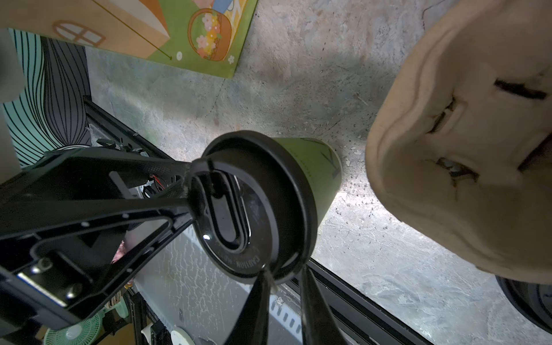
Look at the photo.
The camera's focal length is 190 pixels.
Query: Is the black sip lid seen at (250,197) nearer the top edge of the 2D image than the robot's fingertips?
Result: Yes.
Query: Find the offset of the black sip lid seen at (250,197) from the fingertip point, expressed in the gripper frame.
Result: Left: 1.5cm, then up: 3.5cm, then forward: 1.6cm.
